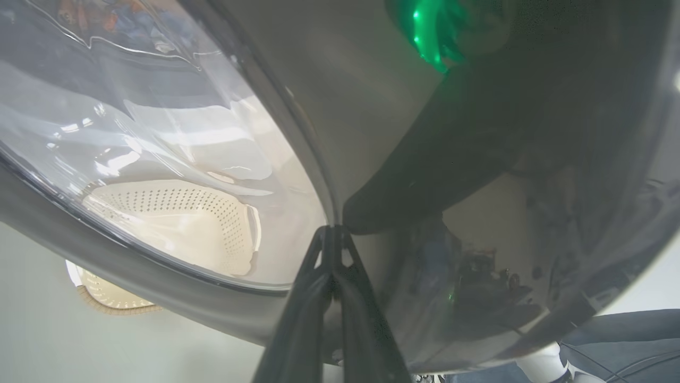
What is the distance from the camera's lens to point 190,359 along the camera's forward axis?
47.8 centimetres

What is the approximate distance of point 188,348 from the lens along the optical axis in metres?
0.485

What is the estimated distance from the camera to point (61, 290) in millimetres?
421

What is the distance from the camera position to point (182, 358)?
47.3cm

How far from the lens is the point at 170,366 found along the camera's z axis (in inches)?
18.04

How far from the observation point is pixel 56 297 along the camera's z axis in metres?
0.412
